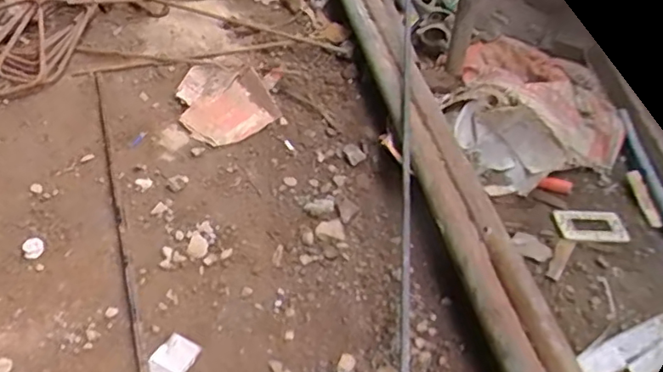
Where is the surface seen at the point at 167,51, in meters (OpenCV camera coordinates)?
(-0.405, -0.331, 1.413)

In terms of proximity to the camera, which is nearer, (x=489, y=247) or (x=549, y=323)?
(x=549, y=323)

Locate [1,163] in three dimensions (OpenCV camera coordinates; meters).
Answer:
(-0.618, -0.042, 1.075)

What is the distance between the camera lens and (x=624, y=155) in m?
1.160

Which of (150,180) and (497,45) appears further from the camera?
(497,45)

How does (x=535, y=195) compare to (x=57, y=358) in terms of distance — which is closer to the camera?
(x=57, y=358)

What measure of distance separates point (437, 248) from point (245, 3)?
1.048 meters

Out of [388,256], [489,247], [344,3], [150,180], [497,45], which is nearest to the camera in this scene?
[489,247]

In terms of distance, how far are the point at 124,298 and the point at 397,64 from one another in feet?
2.499

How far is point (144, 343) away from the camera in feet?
2.571

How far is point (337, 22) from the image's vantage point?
150.9 cm

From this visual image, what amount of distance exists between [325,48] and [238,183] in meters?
0.558

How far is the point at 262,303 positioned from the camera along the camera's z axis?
2.782ft

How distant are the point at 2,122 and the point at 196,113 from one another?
15.38 inches

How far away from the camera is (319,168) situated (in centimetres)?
109.4

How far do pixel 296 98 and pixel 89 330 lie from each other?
674 millimetres

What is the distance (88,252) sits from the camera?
3.030 ft

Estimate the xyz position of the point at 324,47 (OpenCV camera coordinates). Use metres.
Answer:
(-0.018, -0.352, 1.456)

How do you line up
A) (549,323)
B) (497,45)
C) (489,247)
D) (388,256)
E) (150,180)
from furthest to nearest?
(497,45), (150,180), (388,256), (489,247), (549,323)

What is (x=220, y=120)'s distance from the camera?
1.186 meters

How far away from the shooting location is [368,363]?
78.4 centimetres

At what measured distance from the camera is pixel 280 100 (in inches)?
49.71

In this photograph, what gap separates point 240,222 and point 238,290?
0.142m
